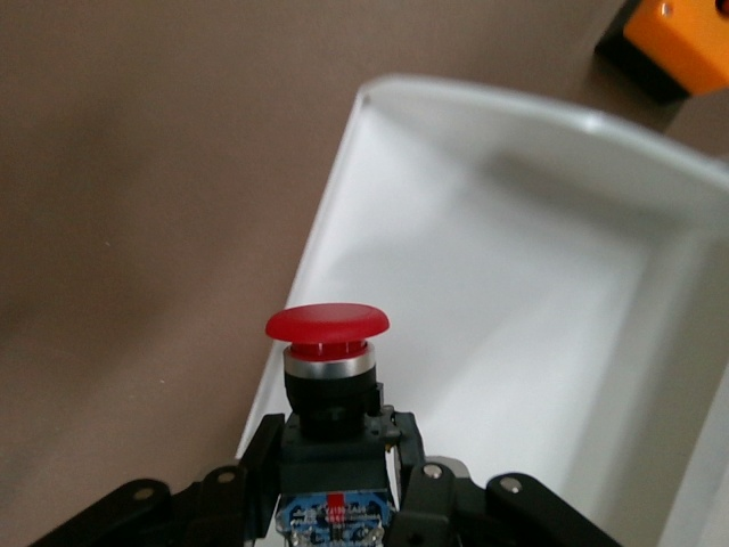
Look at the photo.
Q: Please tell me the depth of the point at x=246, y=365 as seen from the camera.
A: 13 inches.
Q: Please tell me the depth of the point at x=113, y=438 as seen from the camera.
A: 13 inches.
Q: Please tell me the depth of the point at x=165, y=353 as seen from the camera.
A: 13 inches.
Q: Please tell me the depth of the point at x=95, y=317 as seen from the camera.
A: 13 inches.
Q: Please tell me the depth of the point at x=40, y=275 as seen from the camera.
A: 12 inches.
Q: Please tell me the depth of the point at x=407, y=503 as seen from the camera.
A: 4 inches.
